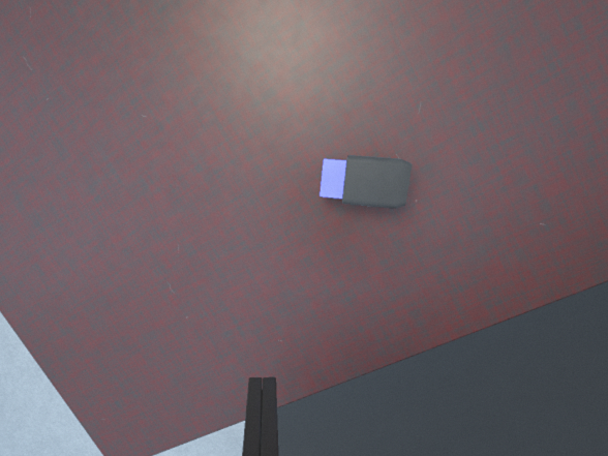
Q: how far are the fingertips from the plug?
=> about 13.6 cm
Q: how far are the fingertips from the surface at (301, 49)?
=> about 19.8 cm
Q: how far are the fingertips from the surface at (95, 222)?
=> about 21.1 cm
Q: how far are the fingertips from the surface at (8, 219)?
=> about 27.8 cm
